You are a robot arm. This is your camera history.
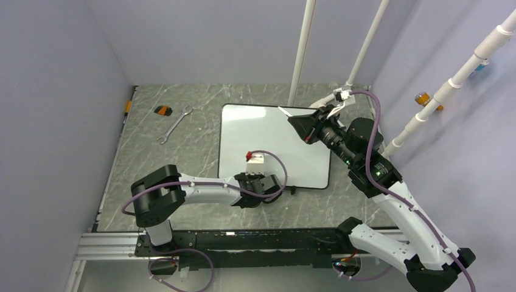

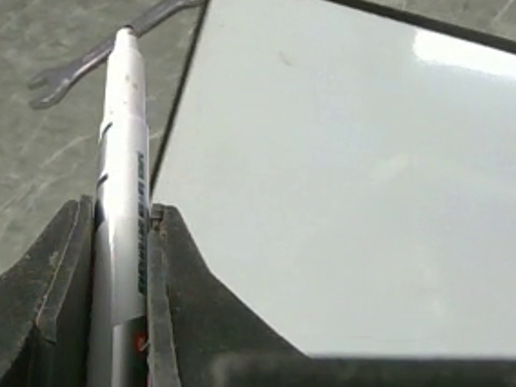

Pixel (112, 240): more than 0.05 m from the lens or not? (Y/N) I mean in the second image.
Y.
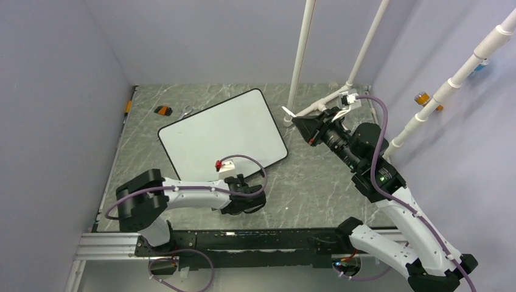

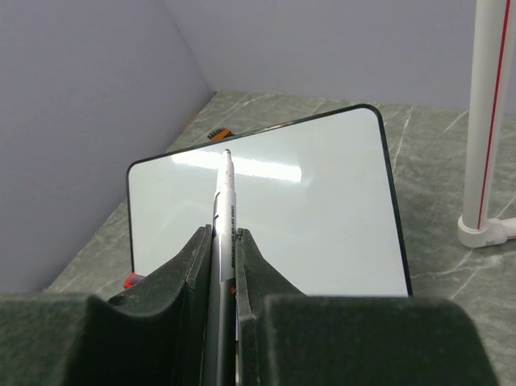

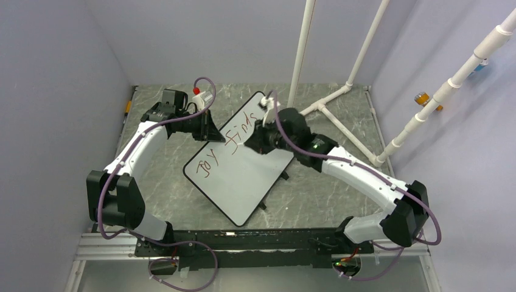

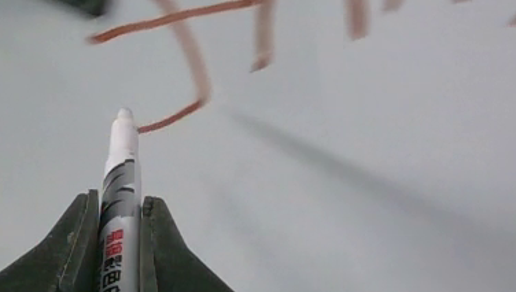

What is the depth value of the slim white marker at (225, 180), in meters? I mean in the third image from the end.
0.161
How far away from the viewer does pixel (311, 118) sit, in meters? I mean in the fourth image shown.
0.477
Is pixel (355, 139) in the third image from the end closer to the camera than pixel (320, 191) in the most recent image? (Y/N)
N.
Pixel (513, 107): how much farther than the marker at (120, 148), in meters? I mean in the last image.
0.073
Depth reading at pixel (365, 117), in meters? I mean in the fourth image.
0.448
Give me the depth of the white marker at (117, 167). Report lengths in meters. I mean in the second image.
0.143
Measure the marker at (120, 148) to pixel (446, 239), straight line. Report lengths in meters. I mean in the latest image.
0.160
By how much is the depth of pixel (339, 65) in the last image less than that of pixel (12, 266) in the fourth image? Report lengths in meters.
0.495
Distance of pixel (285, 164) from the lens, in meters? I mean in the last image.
0.248
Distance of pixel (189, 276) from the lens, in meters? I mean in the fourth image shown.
0.091
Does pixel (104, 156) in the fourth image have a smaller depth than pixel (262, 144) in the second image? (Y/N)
N.
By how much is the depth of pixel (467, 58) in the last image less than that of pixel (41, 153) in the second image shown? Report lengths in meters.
0.491
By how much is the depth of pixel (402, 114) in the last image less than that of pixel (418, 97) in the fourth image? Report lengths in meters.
0.439
